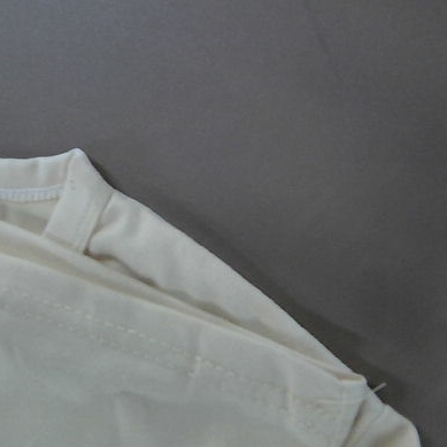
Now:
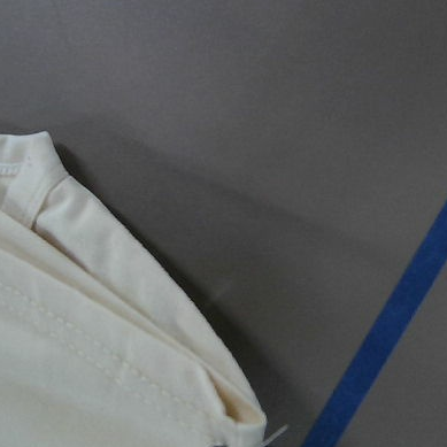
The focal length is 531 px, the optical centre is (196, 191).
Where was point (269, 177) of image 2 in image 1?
out of view
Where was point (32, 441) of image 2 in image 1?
out of view
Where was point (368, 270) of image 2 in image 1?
out of view
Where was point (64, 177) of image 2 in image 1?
moved
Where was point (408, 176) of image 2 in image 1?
out of view
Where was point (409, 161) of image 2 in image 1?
out of view
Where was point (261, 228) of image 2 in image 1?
out of view
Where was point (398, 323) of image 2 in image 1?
out of view
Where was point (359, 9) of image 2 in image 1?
out of view
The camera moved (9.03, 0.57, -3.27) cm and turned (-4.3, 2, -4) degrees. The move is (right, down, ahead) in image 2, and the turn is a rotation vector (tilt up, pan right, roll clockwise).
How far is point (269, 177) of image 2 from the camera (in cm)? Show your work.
In image 1: out of view, so can't triangulate
Depth by eye ≈ 19.9 cm
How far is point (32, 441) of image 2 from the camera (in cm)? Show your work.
In image 1: out of view, so can't triangulate
Depth by eye ≈ 19.8 cm
